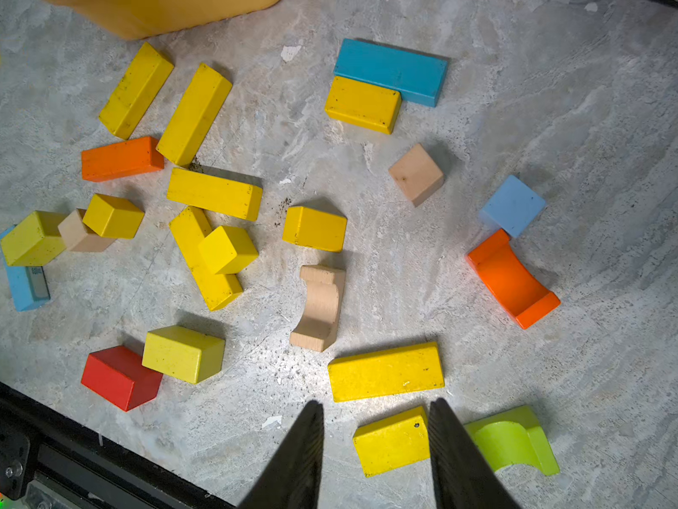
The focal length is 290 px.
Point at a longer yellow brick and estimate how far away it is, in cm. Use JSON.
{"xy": [400, 370], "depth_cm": 22.4}
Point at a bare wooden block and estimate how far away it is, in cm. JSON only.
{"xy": [417, 174], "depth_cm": 21.1}
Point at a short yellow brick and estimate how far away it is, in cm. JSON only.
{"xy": [185, 354], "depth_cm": 24.4}
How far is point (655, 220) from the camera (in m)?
0.205
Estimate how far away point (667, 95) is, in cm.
20.5
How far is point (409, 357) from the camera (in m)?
0.222
